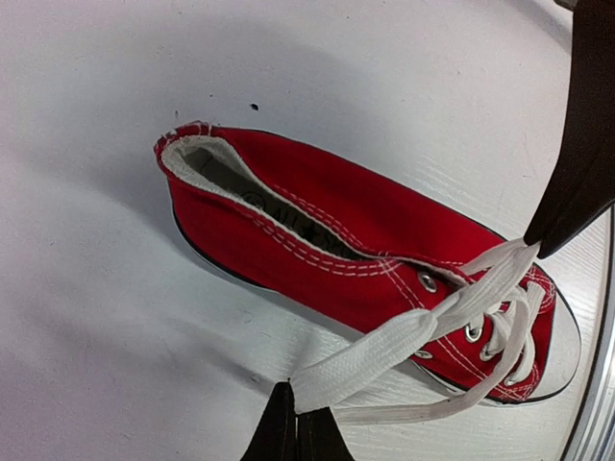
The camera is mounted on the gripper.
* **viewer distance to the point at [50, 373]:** 12 cm.
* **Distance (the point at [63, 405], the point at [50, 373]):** 2 cm.
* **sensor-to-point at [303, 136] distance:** 17 cm.
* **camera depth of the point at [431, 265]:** 11 cm.
